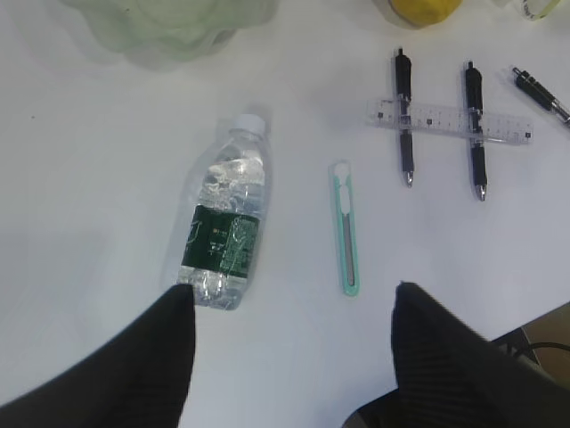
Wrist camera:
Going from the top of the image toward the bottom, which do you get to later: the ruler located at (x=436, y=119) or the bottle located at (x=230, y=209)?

the bottle

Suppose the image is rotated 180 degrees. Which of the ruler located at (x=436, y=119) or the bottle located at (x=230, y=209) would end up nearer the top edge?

the bottle

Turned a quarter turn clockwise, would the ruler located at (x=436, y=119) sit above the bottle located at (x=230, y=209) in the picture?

no

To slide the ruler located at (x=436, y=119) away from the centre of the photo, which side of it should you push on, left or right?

left

